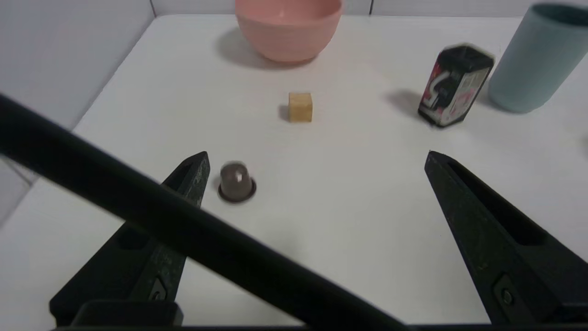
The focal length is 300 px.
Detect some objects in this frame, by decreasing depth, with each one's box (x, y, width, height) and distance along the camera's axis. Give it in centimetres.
1. pink bowl: [236, 0, 106, 62]; 35.6 cm
2. small wooden cube: [288, 92, 24, 30]; 32.3 cm
3. light blue cup: [488, 3, 100, 110]; 29.1 cm
4. black box: [418, 44, 76, 83]; 28.6 cm
5. gray knob: [219, 162, 37, 41]; 25.4 cm

